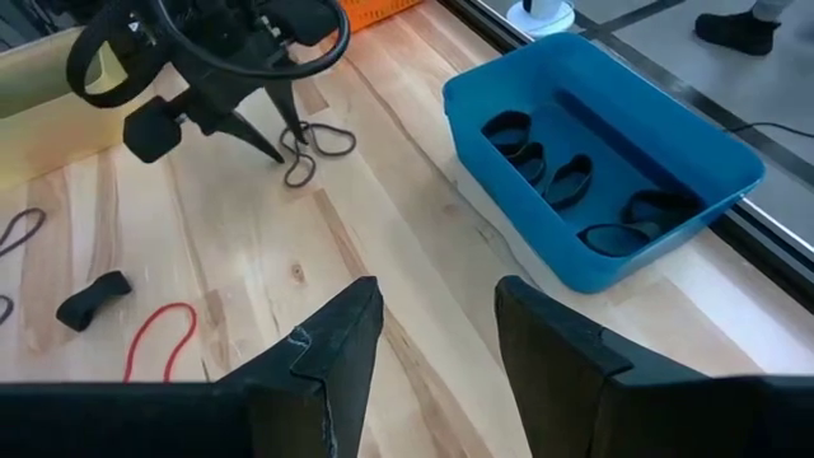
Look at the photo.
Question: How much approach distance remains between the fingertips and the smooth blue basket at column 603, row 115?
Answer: 25.4 cm

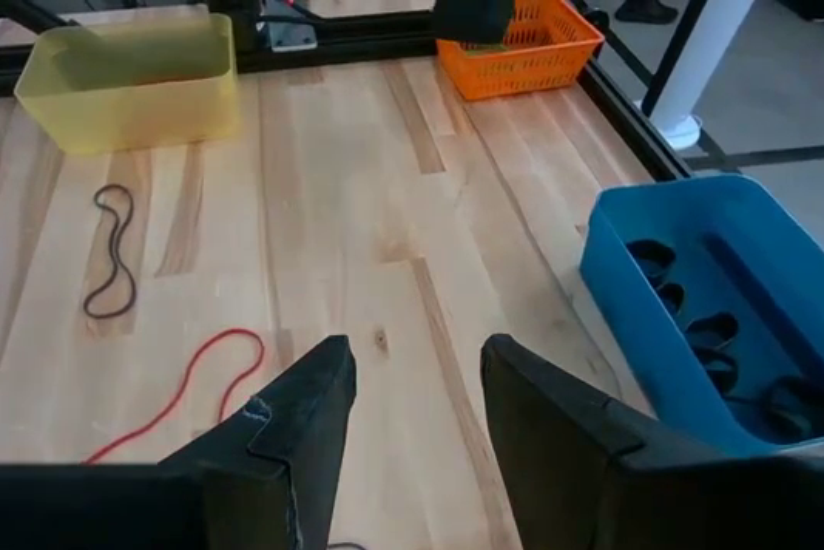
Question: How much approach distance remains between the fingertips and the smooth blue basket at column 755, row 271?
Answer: 24.5 cm

